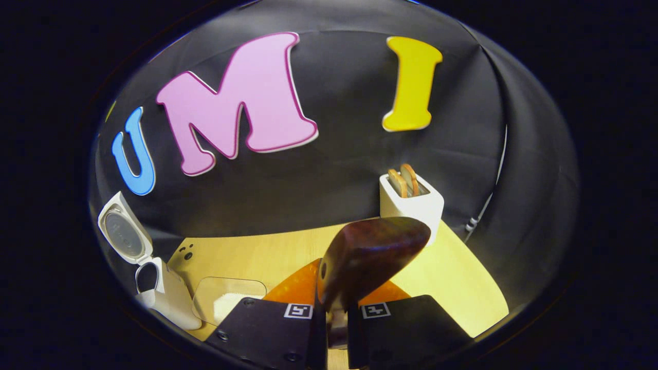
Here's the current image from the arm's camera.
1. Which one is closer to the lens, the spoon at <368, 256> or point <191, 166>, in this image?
spoon at <368, 256>
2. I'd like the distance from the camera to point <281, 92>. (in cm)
24.8
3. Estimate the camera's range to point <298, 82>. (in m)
0.246
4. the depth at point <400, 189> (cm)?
37.8
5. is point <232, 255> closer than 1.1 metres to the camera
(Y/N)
Y
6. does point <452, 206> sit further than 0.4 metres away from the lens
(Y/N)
Y
